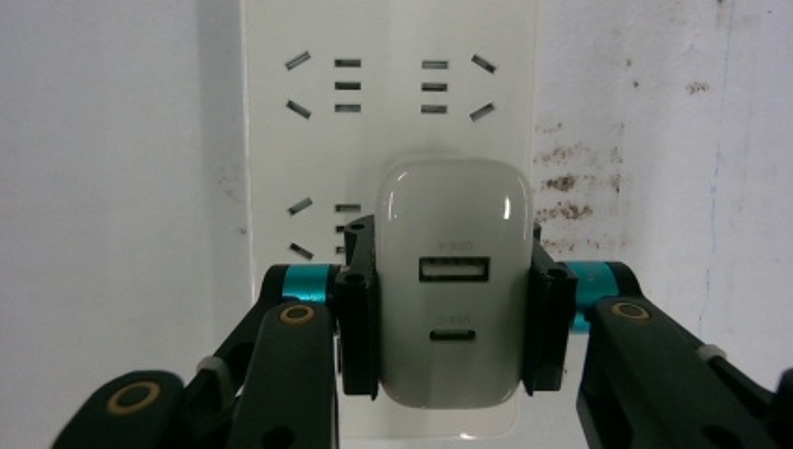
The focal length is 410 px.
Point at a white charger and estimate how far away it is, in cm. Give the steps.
Location: (453, 217)
Opposite edges: (454, 159), (454, 406)
Size in the image = 406 - 159 = 247 px
True size: about 5.3 cm
Distance = focal length * true size / size in the image = 410 * 5.3 / 247 = 8.8 cm
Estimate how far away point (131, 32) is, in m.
0.141
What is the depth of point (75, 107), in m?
0.144
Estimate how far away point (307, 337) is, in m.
0.065
